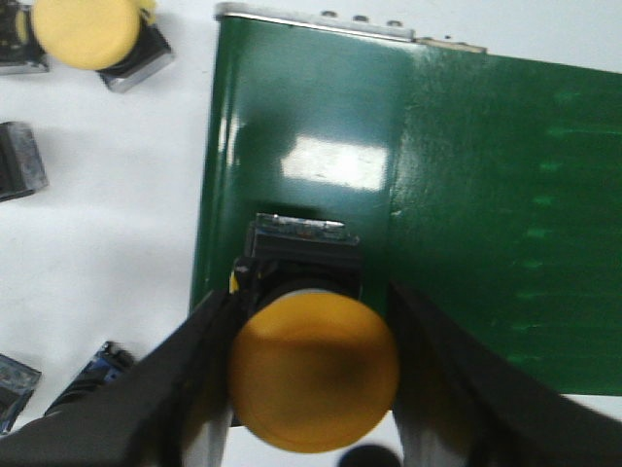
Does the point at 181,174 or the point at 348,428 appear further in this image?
the point at 181,174

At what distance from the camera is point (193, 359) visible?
8.4 centimetres

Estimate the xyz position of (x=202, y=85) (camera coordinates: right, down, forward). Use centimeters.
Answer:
(-5.9, -6.8, 25.7)

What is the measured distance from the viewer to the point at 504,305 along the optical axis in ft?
0.712

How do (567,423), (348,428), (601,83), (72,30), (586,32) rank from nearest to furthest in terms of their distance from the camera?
(567,423)
(348,428)
(72,30)
(601,83)
(586,32)

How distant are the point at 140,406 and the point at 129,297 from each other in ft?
0.706

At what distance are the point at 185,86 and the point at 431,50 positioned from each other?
0.430ft

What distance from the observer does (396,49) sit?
196 mm

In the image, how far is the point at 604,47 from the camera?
27.5 centimetres

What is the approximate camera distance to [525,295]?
0.217 m

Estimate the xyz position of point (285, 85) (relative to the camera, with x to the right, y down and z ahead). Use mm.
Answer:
(-11, -51, 194)

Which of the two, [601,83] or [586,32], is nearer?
[601,83]

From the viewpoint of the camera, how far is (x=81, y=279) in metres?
0.264

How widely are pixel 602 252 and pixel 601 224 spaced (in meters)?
0.013

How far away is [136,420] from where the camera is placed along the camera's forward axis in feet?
0.209

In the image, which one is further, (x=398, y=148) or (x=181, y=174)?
(x=181, y=174)

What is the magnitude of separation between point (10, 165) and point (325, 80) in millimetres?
152

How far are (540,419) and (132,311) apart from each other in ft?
0.801

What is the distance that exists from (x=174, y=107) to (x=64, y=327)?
0.446 feet

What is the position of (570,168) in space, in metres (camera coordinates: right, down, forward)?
(0.114, -0.019, 0.211)

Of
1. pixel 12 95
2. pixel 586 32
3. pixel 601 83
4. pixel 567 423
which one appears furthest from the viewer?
pixel 586 32

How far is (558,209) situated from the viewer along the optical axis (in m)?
0.213

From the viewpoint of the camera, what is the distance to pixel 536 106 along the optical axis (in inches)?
8.08
